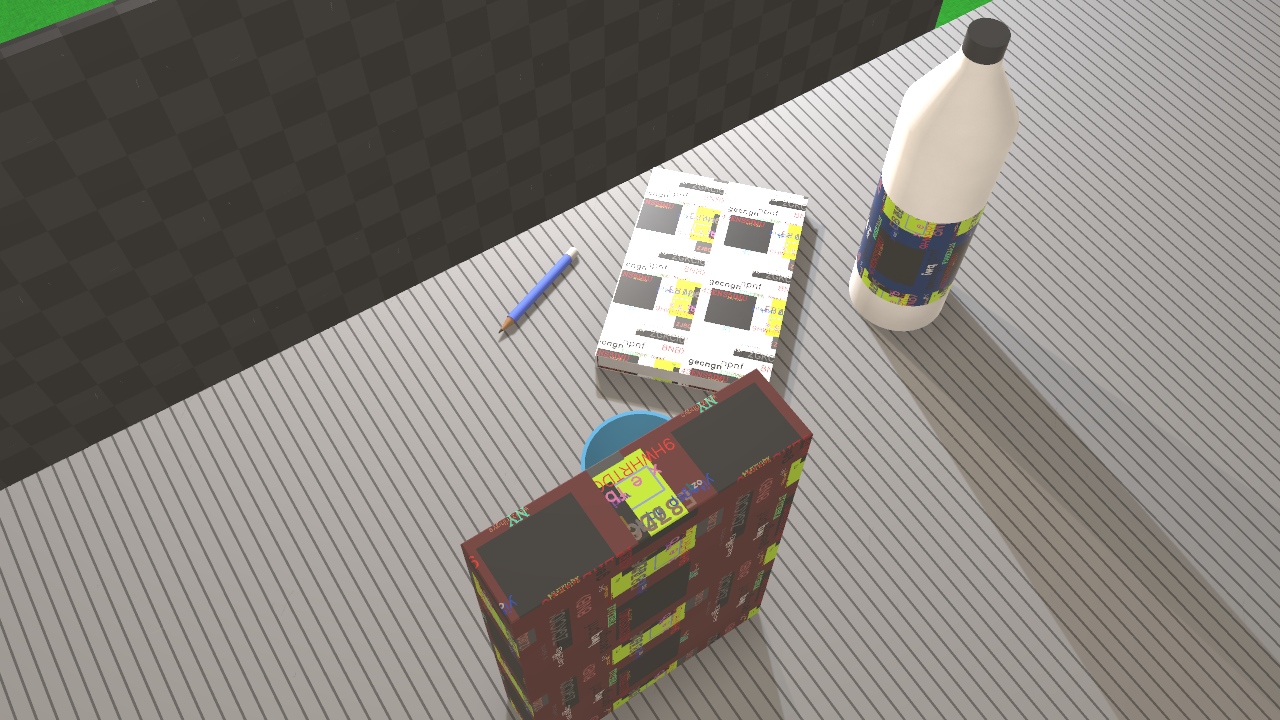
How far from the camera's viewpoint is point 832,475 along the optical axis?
37.26 inches

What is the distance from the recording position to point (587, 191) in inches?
63.78

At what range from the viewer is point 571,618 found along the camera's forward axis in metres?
0.621

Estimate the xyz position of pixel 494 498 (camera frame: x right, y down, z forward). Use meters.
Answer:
(-0.120, 0.114, 0.930)

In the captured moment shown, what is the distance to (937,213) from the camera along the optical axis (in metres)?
0.884

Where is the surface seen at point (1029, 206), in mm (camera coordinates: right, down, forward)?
(382, -151, 1105)

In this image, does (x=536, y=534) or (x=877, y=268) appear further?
(x=877, y=268)

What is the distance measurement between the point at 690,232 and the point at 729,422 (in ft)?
1.470

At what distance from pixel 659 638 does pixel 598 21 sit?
2.815 feet

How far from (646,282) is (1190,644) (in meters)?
0.534

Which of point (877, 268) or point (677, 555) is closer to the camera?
point (677, 555)

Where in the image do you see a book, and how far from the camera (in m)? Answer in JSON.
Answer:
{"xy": [702, 282], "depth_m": 1.025}

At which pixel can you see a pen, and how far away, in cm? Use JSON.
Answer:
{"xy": [540, 288], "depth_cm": 103.3}

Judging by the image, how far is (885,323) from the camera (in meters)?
1.020

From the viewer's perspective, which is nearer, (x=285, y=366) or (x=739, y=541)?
(x=739, y=541)

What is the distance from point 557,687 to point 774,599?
0.242 m

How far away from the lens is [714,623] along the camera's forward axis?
82.5cm

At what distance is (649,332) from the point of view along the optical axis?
99.5 centimetres

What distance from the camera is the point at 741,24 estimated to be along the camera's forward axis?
1538 millimetres
